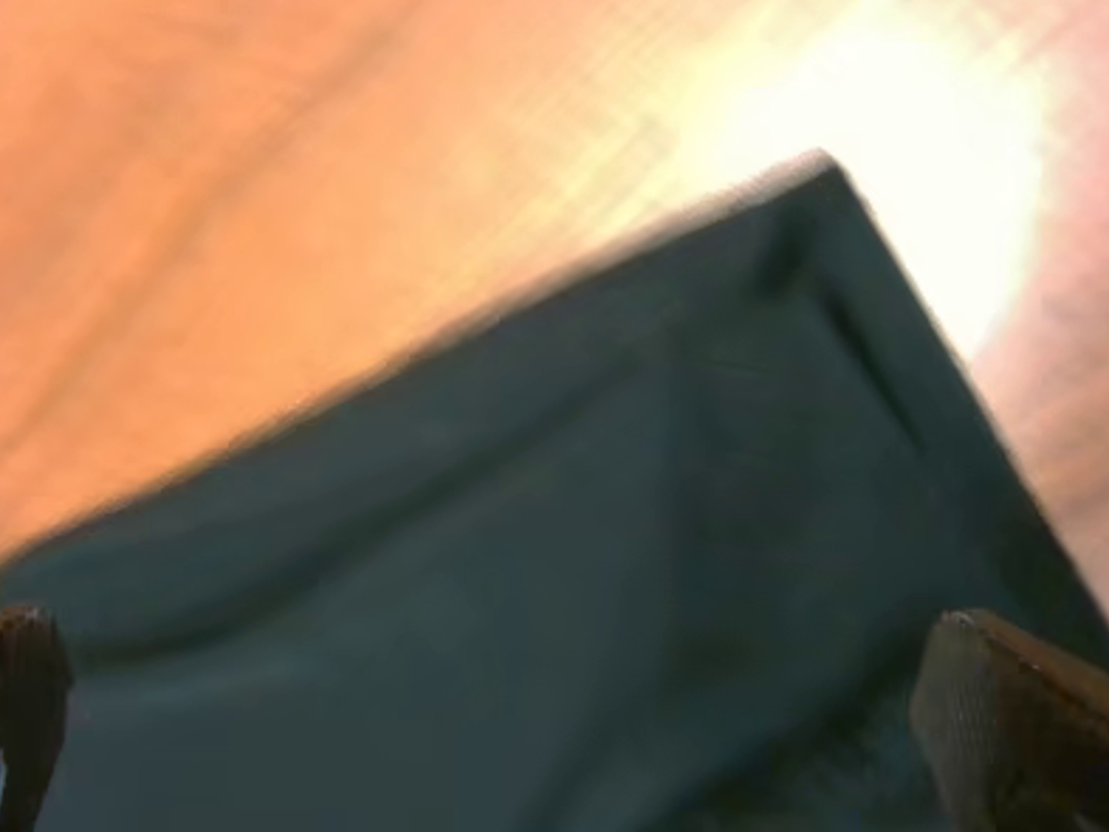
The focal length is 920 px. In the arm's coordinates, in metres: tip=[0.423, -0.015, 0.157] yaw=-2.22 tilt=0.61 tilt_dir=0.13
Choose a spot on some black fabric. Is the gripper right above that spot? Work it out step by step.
Black fabric: at (546, 596)
Spot straight below the gripper: (766, 448)
Error right in the image: about -0.064 m
Error up in the image: about -0.048 m
Image right, in the arm's axes = (cos(yaw), sin(yaw)) = (cos(-2.22), sin(-2.22)) = (-0.605, -0.797)
Image up, in the arm's axes = (-sin(yaw), cos(yaw)) = (0.797, -0.605)
Move = error right * image right + error up * image up = -0.064 * (-0.605, -0.797) + (-0.048) * (0.797, -0.605) = (0.000, 0.080) m
Target = tip + move = (0.423, -0.015) + (0.000, 0.080) = (0.423, 0.065) m
Distance to move = sqrt(0.000^2 + 0.080^2) = 0.080 m
Lined up (within 0.02 m)? 0.080 >= 0.02, so no
